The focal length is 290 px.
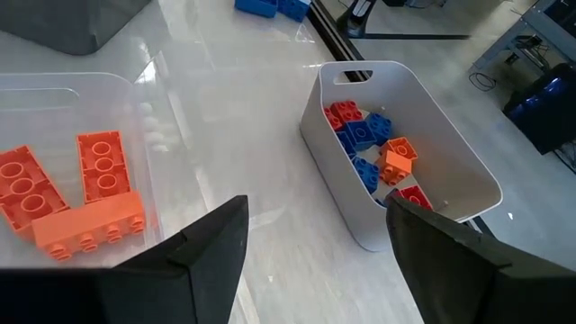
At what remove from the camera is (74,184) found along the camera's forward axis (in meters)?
0.241

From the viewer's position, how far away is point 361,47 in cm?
212.3

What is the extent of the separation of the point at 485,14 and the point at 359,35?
2.297 metres

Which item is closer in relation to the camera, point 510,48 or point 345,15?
point 345,15

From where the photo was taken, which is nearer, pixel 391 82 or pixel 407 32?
pixel 391 82

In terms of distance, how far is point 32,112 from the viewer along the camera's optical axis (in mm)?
264

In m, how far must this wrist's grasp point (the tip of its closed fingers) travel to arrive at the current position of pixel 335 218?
0.203

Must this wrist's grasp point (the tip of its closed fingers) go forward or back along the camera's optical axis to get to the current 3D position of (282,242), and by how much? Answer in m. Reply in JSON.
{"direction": "forward", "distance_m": 0.163}

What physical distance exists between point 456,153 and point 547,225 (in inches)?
78.59

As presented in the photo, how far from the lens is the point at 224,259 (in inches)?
3.07

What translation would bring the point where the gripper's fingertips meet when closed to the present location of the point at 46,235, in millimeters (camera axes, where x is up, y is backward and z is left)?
(-27, -70, 161)

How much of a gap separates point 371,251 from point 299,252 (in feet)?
0.256

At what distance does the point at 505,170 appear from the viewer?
1878 mm

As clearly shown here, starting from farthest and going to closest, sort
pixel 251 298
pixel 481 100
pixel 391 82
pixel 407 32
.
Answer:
pixel 407 32
pixel 481 100
pixel 391 82
pixel 251 298

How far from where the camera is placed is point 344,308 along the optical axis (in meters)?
0.257

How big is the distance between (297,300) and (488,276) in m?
0.215

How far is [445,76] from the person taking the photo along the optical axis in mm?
2296

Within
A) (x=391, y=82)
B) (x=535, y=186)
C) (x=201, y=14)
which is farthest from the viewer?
(x=535, y=186)

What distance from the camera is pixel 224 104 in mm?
340

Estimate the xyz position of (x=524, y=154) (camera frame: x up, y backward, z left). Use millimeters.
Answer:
(53, -2063, -1681)

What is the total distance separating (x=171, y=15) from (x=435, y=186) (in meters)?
0.409

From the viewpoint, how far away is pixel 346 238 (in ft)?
0.969

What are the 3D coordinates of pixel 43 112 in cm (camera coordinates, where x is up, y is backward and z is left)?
(4.6, -26.7, 22.5)

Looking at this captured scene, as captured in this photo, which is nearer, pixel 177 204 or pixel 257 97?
pixel 177 204

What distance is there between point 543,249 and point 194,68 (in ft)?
6.738

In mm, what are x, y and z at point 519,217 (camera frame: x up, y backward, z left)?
(-322, -1681, -1344)

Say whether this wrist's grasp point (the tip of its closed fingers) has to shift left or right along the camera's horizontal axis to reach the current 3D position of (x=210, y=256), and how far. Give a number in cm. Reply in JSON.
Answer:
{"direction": "left", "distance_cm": 2.9}
